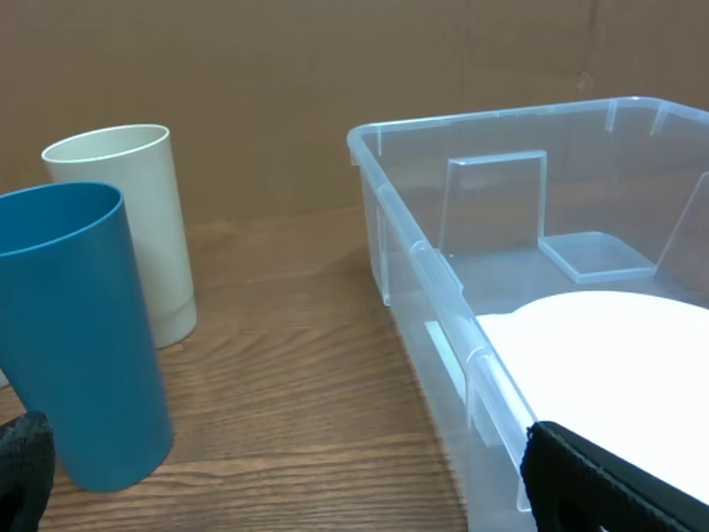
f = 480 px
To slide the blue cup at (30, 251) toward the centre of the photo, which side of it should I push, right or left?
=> left
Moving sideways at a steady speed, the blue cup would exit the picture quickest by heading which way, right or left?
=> left
